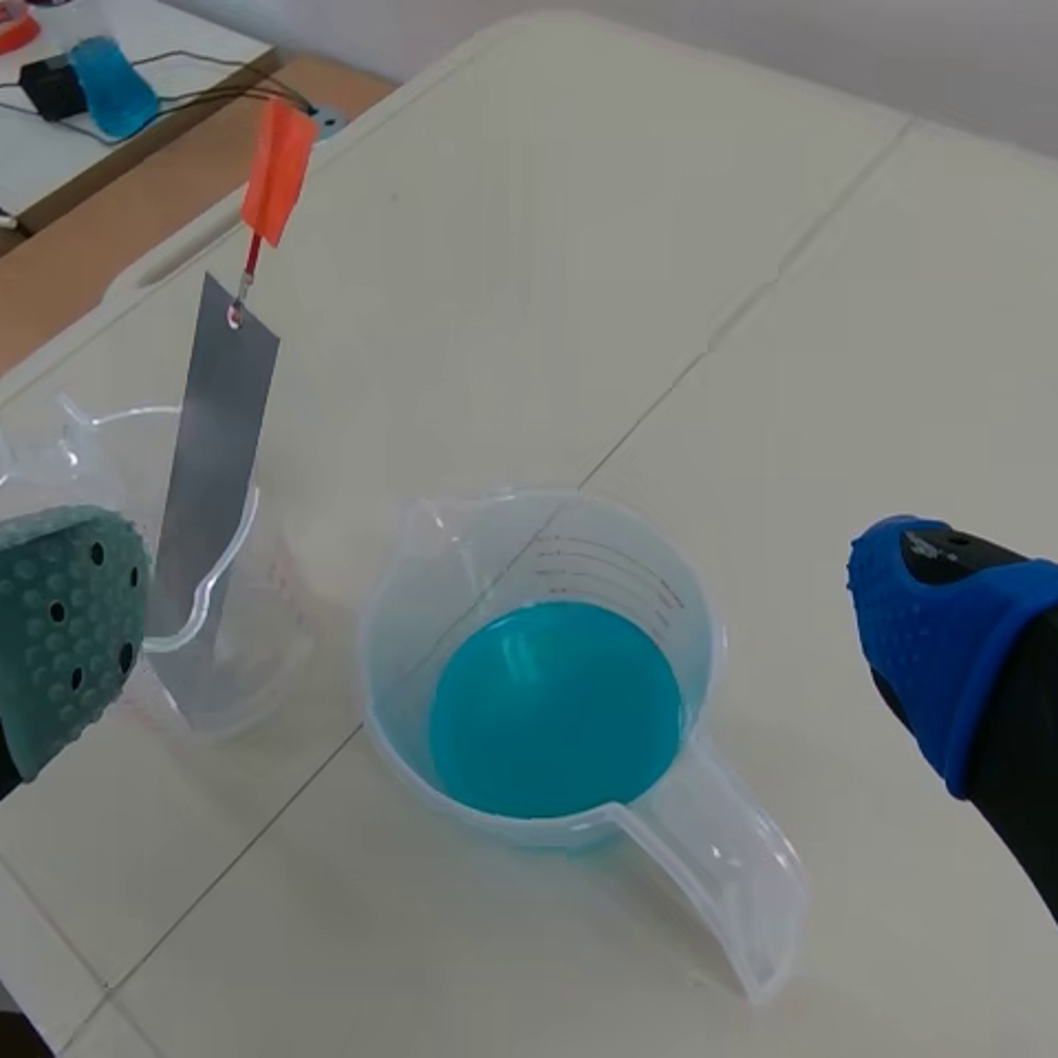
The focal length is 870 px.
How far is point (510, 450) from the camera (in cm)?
36.3
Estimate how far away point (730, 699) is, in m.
0.30
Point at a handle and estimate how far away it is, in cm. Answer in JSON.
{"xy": [702, 825], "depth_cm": 20.3}
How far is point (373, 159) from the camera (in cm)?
47.8
